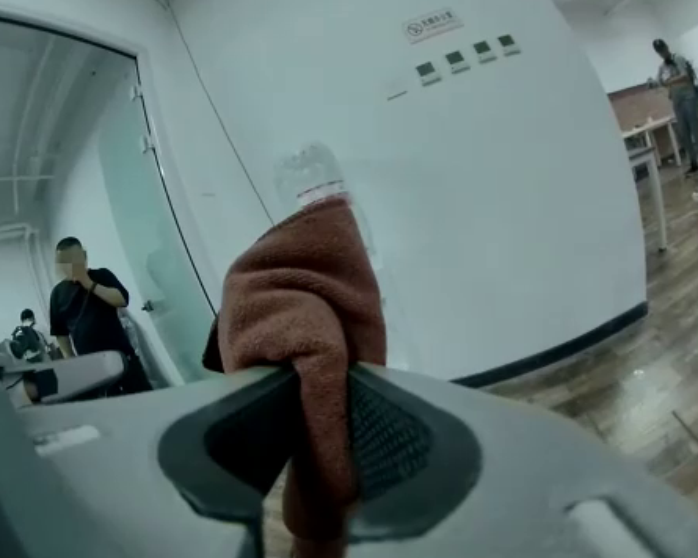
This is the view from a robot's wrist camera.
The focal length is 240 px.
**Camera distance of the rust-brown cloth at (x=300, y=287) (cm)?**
10 centimeters

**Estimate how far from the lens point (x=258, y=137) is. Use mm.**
927 millimeters

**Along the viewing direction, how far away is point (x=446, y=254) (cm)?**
94 centimeters

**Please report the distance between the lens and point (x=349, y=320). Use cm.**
11 centimeters

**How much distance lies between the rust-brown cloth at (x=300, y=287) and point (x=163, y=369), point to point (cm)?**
216 centimeters

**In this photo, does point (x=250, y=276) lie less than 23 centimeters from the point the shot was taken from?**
Yep

